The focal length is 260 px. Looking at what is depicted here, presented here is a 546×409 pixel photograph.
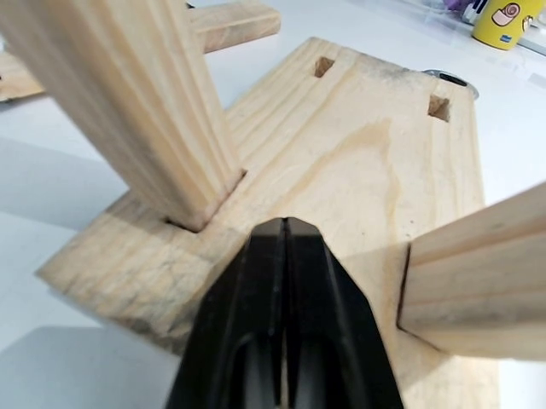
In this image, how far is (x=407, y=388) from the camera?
0.077 m

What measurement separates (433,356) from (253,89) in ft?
0.501

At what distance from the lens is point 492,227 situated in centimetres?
7.4

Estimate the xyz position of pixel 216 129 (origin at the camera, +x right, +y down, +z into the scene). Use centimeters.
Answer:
(-1.9, -2.8, 8.1)

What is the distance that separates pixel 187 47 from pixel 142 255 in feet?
0.205

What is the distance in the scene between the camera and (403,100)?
16.1 cm

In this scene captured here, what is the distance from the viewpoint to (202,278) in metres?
0.084

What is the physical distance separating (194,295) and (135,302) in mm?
17

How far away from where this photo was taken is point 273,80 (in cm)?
15.9

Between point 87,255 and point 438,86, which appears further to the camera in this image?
point 438,86

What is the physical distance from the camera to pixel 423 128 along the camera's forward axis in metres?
0.147

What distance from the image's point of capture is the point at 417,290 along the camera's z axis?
8.8cm

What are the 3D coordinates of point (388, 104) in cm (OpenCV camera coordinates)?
(6.7, -6.8, 15.7)

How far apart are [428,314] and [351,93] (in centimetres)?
13.3

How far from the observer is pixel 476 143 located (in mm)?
146

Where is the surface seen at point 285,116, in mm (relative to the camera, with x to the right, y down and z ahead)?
(4, -54, 138)

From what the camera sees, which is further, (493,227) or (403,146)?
(403,146)

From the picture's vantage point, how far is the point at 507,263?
64 millimetres

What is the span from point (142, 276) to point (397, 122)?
0.485 ft

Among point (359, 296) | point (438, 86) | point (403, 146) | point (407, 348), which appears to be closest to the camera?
point (359, 296)

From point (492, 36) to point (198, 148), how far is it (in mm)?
554

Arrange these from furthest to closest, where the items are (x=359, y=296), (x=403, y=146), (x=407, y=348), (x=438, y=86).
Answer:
(x=438, y=86), (x=403, y=146), (x=407, y=348), (x=359, y=296)

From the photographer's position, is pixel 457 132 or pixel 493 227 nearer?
pixel 493 227
